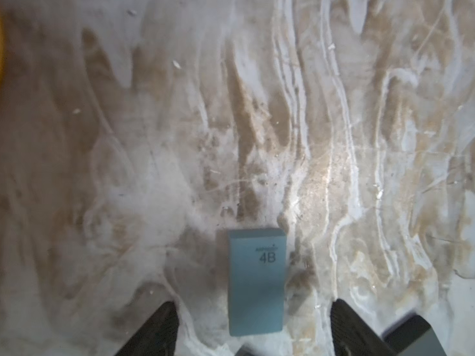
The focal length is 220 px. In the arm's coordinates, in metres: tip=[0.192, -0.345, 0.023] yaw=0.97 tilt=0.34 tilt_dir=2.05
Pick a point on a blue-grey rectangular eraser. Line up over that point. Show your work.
Blue-grey rectangular eraser: pixel (256, 276)
Where the gripper would land: (254, 309)
Offset right in the picture ≈ 0.001 m
Offset up in the picture ≈ 0.016 m
Picture right, in the arm's axes = (cos(yaw), sin(yaw)) = (cos(0.97), sin(0.97)) = (0.565, 0.825)
Picture up, in the arm's axes = (-sin(yaw), cos(yaw)) = (-0.825, 0.565)
Move = offset right × picture right + offset up × picture up = 0.001 × (0.565, 0.825) + 0.016 × (-0.825, 0.565) = (-0.013, 0.010) m
New position = tip + move = (0.192, -0.345) + (-0.013, 0.010) = (0.179, -0.335) m
Distance to move = √((-0.013)² + 0.010²) = 0.016 m
Lined up before the move (within 0.02 m)? 0.016 < 0.02, so yes
